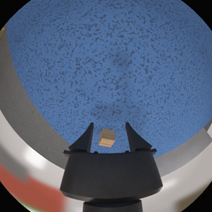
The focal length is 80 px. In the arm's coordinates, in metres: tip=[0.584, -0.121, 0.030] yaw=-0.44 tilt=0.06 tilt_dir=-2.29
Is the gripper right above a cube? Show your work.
Cube: pixel (106, 137)
Going straight down, the gripper lands at: (109, 111)
Offset right in the picture ≈ -0.006 m
Offset up in the picture ≈ -0.056 m
Picture right, in the arm's axes = (cos(yaw), sin(yaw)) = (cos(-0.44), sin(-0.44)) = (0.905, -0.426)
Picture up, in the arm's axes = (-sin(yaw), cos(yaw)) = (0.426, 0.905)
Move = offset right × picture right + offset up × picture up = -0.006 × (0.905, -0.426) + (-0.056) × (0.426, 0.905) = (-0.029, -0.048) m
Goal = tip + move = (0.584, -0.121) + (-0.029, -0.048) = (0.555, -0.169) m
Length of the move = √((-0.029)² + (-0.048)²) = 0.056 m
Lined up (within 0.02 m)? 0.056 ≥ 0.02, so no
